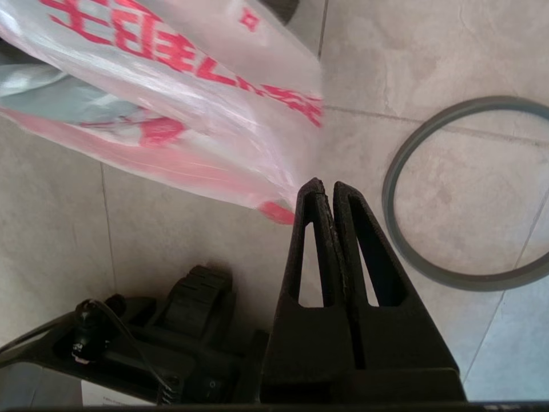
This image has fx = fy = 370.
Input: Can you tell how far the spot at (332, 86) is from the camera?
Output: The depth is 437 millimeters.
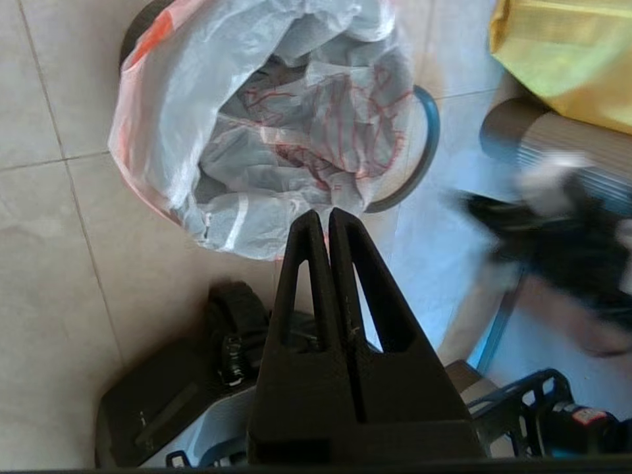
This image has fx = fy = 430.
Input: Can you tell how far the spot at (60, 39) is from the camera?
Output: The depth is 470 millimeters.
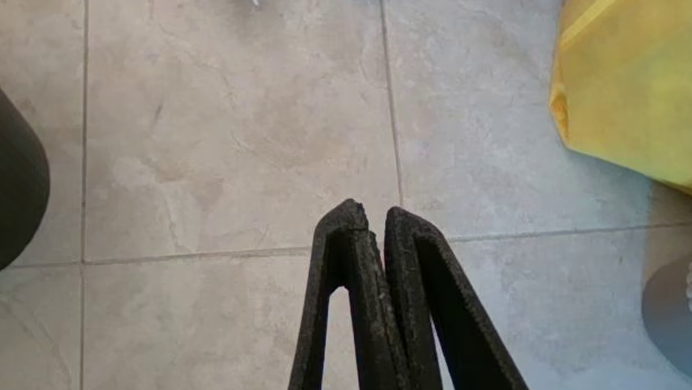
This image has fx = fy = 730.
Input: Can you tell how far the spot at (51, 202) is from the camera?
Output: The depth is 685 millimeters.
